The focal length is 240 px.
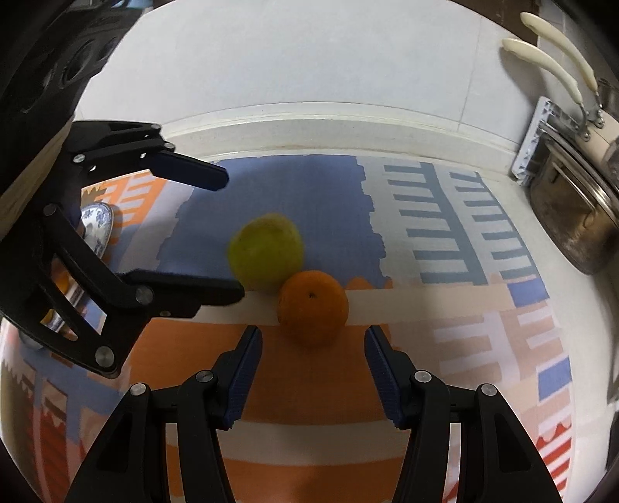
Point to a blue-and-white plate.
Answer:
(96, 224)

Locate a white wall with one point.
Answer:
[309, 58]

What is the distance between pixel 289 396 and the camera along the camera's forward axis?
119 mm

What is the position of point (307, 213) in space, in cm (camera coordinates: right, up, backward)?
(-0.5, 4.6, -20.5)

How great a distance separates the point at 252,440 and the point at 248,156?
285 millimetres

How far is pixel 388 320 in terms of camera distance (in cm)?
14.7

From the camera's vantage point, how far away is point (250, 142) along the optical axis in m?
0.27

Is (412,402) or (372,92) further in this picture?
(372,92)

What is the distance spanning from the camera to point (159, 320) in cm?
14.3

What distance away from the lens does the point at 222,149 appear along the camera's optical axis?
0.901 feet

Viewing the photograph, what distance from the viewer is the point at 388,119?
250mm

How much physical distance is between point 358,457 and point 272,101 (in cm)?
34.8

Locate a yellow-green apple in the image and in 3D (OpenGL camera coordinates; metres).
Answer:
(266, 254), at (-0.026, 0.007, -0.131)

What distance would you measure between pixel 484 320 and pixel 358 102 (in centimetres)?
27.5

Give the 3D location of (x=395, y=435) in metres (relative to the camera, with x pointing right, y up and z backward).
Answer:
(0.046, -0.095, -0.103)

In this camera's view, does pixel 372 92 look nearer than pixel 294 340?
No

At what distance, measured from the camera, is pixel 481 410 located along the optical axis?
0.05 metres

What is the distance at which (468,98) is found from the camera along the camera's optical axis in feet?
0.69

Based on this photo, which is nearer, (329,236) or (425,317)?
(425,317)

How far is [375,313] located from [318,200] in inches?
4.68

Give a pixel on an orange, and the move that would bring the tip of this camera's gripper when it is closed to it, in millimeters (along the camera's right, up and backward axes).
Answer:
[312, 307], offset (-1, 16, 9)
